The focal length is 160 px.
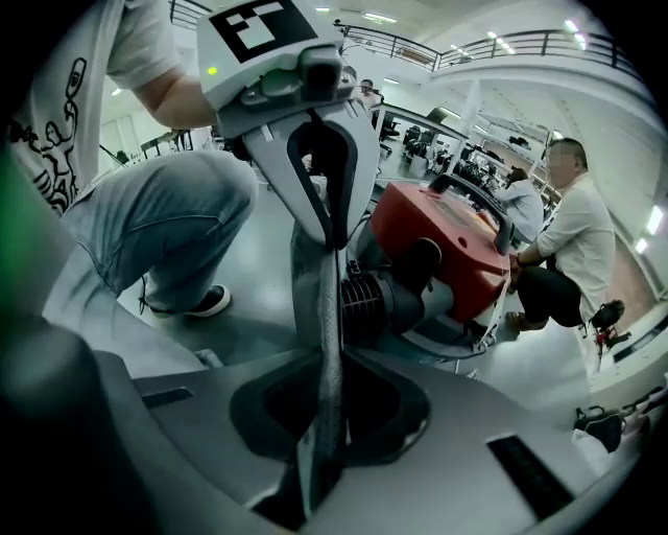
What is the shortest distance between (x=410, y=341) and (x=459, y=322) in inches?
2.42

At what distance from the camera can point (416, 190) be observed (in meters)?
0.186

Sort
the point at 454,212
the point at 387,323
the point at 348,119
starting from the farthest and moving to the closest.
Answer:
the point at 454,212 → the point at 387,323 → the point at 348,119

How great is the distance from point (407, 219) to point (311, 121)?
0.124 m

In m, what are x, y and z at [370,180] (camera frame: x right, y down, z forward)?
(0.026, -0.063, 0.106)

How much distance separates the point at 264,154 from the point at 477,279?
20.1 centimetres

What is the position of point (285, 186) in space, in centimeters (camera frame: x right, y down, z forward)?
(-3.2, -5.3, 9.5)

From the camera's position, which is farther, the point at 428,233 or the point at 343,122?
the point at 428,233

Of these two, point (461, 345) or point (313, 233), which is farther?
point (461, 345)

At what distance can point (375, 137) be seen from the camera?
0.099 metres

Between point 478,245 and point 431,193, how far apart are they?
0.107 meters

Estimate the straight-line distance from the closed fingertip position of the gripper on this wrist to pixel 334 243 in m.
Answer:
0.071

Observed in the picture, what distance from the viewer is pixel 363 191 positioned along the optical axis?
0.108 metres

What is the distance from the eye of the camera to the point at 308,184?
0.322 ft

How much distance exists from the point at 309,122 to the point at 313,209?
2.52 inches

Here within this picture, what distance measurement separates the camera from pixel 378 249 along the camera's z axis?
19.5 centimetres

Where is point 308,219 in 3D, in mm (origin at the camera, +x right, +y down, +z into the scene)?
(-18, -32, 104)

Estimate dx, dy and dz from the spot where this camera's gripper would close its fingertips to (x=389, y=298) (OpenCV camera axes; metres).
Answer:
(0.052, -0.027, 0.018)

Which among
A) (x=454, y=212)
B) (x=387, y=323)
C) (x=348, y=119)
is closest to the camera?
(x=348, y=119)

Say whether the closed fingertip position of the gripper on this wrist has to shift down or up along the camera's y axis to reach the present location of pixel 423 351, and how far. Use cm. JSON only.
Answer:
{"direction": "down", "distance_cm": 4.6}

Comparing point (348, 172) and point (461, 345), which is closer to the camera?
point (348, 172)

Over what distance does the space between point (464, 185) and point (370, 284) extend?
0.192 m

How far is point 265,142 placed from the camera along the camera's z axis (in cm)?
8.4

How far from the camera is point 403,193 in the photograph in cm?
15.8

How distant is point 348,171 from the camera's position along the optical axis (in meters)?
0.102

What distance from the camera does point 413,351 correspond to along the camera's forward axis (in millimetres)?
163
